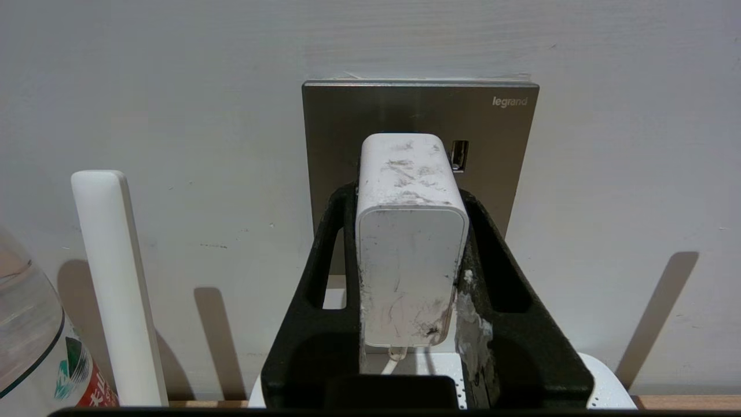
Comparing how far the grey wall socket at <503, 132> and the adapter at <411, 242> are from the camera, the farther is the grey wall socket.
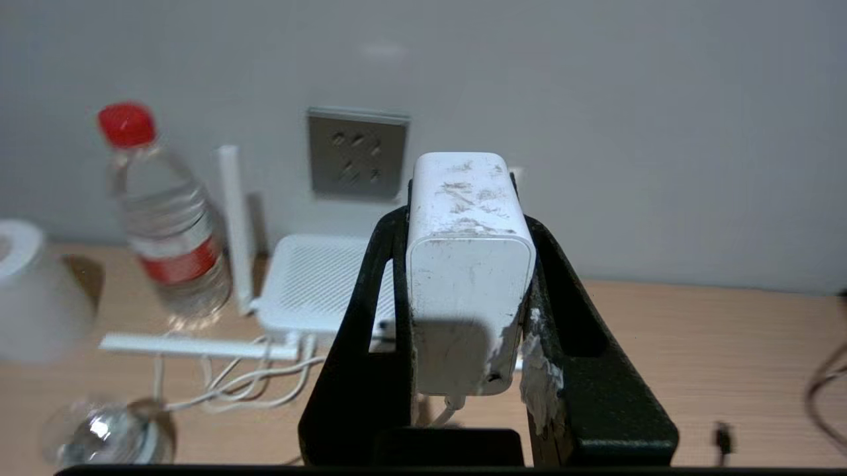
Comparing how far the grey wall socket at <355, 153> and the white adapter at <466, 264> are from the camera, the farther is the grey wall socket.
